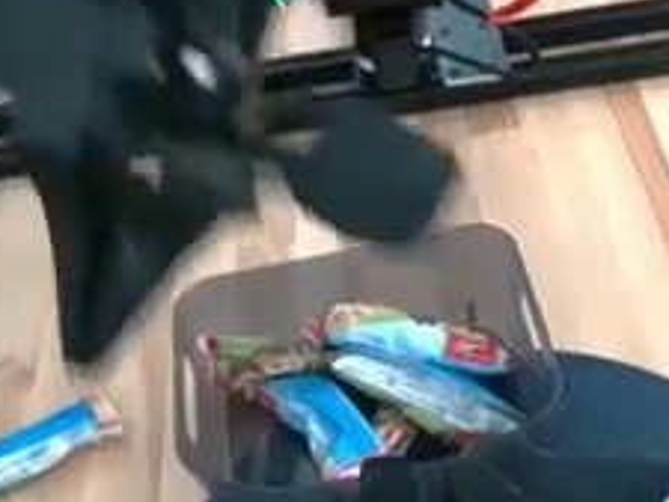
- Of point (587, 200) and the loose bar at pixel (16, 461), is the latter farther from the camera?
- nope
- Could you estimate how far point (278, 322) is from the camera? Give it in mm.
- It's about 569 mm away.
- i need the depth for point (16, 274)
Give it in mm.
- Estimated at 704 mm.
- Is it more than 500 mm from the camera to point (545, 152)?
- yep
